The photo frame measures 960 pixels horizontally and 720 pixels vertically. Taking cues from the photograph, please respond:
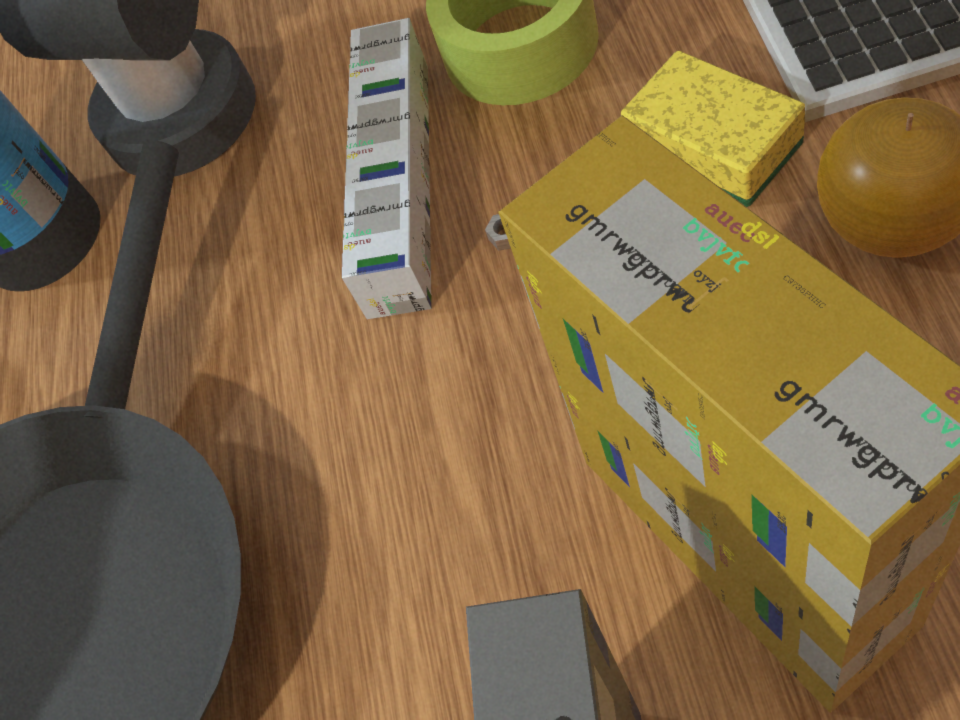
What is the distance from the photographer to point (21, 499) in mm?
616

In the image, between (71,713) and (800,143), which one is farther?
(800,143)

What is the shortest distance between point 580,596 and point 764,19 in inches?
18.04

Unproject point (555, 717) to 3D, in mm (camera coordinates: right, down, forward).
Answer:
(22, 105, 312)

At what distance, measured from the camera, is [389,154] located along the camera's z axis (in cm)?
63.0

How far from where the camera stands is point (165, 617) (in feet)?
1.84

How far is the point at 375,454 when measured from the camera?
1.919 feet

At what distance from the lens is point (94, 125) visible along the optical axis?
72.1cm

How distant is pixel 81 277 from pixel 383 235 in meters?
0.23

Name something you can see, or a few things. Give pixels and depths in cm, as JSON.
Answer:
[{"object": "box", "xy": [746, 404], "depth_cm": 31.3}]

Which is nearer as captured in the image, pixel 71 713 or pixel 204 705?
pixel 204 705

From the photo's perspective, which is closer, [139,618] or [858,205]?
[858,205]

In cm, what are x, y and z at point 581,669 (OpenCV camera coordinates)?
(3.0, 9.2, 31.7)

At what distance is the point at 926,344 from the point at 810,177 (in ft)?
1.06

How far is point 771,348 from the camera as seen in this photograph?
0.32 m

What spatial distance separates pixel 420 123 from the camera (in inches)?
26.44

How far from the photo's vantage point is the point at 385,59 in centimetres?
67.1

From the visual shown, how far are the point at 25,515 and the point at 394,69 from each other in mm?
346
